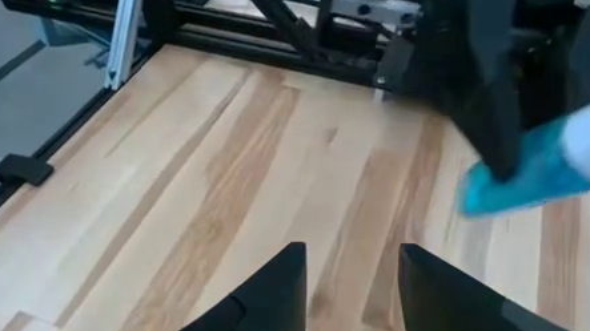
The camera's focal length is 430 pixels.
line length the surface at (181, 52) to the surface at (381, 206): 357 mm.
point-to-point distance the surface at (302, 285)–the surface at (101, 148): 446 mm.
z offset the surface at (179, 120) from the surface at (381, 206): 93 mm.
